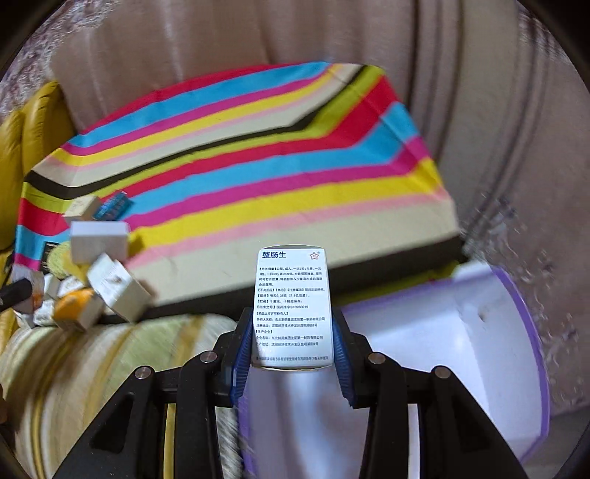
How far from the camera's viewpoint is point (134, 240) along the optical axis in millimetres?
264

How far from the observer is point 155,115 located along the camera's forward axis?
18.35 inches

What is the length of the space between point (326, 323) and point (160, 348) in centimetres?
13.6

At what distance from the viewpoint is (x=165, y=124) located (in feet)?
1.57

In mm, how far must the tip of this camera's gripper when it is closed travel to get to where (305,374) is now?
163

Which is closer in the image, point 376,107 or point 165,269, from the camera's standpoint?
point 165,269

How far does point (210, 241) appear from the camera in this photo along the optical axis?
25.2 centimetres

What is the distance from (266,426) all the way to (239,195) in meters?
0.29

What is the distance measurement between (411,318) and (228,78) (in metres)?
0.70

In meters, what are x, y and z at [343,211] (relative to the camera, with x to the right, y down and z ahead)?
(0.064, -0.052, 0.269)

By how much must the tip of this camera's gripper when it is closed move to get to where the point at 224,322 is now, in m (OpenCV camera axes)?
(-0.061, 0.025, 0.064)

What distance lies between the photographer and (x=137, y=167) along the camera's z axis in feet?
1.38

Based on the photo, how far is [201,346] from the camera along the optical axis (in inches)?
6.45

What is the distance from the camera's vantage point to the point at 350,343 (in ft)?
0.29

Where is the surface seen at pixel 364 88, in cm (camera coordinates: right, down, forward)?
(13.6, -30.7, 32.4)

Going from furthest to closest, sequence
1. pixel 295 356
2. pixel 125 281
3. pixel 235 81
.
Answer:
pixel 235 81 > pixel 125 281 > pixel 295 356

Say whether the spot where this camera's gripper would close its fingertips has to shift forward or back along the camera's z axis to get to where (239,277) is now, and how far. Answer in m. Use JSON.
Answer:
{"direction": "forward", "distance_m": 0.091}

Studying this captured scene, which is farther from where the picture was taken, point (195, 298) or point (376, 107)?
point (376, 107)

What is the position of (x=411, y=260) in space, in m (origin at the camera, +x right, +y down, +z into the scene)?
(0.130, 0.007, 0.220)

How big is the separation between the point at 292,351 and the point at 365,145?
379 mm

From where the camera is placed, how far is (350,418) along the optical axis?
20.7 centimetres

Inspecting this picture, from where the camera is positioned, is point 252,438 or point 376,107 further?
point 376,107

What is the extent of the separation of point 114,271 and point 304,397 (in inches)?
10.00

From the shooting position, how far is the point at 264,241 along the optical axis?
0.25 meters

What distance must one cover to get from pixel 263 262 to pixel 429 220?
9.36 inches

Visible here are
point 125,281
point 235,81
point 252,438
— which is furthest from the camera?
point 235,81

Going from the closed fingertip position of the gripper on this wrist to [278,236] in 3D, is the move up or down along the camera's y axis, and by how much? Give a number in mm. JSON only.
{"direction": "up", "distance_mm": 56}
